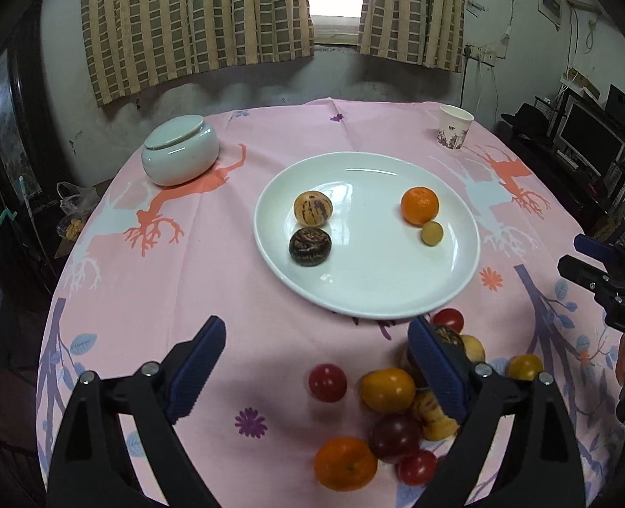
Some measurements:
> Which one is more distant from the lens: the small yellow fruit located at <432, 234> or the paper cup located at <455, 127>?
the paper cup
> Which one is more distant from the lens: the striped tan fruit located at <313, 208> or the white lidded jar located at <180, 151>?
the white lidded jar
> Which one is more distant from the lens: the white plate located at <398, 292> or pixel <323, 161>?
pixel <323, 161>
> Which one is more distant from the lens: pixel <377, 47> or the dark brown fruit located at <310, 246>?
pixel <377, 47>
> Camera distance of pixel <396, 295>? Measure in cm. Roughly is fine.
approx. 23 centimetres
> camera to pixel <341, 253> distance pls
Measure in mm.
approx. 262 millimetres
